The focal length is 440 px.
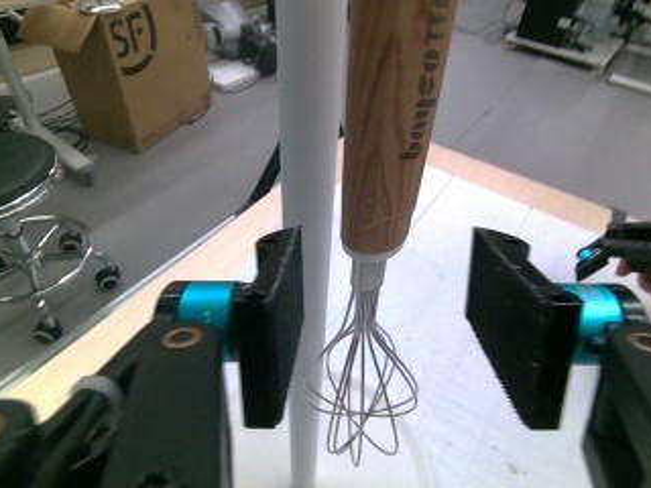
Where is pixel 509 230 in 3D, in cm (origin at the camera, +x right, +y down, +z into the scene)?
(25.5, -1.8, 59.8)

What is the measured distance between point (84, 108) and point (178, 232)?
2.305ft

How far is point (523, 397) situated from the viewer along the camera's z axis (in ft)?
0.272

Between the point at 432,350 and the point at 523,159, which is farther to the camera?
the point at 523,159

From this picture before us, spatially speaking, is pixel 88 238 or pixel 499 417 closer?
pixel 499 417

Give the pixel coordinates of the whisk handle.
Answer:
(393,123)

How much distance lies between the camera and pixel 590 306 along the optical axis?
0.076 m

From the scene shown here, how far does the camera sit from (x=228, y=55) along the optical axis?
236.3cm

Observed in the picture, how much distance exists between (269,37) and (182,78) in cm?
73.6

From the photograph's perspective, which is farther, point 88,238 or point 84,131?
point 84,131

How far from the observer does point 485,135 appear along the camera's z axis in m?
2.073

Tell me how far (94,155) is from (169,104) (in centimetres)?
35.4

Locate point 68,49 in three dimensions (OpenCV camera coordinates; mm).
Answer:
(-809, -613, 1422)

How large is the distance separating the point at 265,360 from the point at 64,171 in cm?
184.8

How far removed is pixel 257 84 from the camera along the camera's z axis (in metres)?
2.313

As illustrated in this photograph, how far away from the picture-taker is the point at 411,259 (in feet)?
1.802

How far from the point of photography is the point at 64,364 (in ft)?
1.430

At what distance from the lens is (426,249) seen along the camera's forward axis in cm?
56.3
